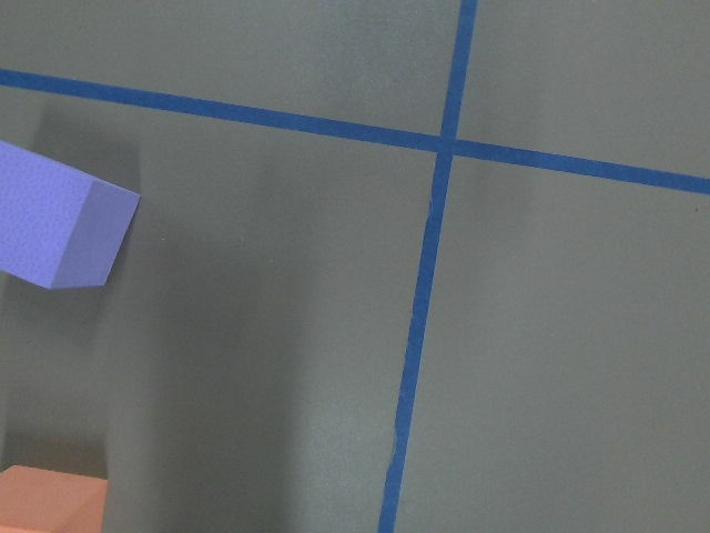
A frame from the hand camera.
Is the separation between the purple block located at (57, 233) and the camera under 40 centimetres?
yes

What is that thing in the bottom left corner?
It is an orange block, only partly in view.

Tell me the distance from the viewpoint to the orange block located at (50, 502). A rough figure will do. Write numbers in words.
twenty-nine centimetres

distance from camera to pixel (560, 476)? A rough figure will do. Write numbers in words.
thirty-three centimetres

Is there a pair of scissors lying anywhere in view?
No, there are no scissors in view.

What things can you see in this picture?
I can see a purple block, an orange block and crossing blue lines on a grey surface.

How far is the purple block located at (57, 233) away from the orange block located at (50, 502)? A rough figure will do. Write numbers in words.
fifteen centimetres

